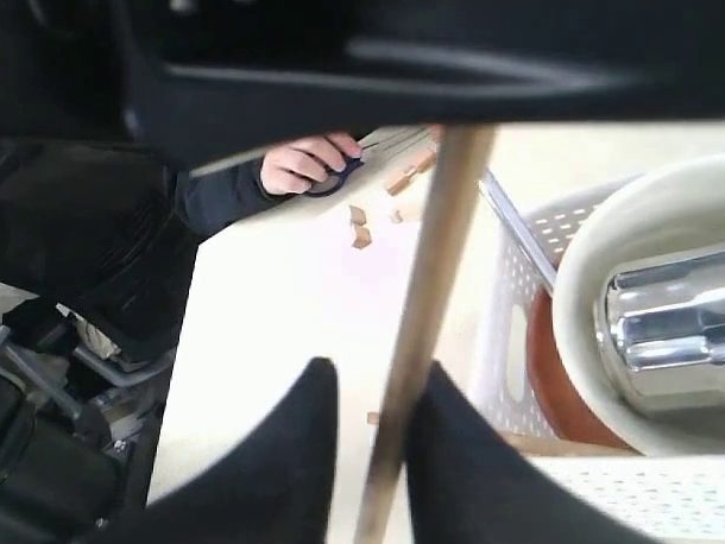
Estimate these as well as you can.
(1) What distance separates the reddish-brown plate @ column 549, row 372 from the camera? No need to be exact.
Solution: roughly 29cm
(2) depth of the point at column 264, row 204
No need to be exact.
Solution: roughly 69cm
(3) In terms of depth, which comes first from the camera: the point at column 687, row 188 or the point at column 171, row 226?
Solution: the point at column 687, row 188
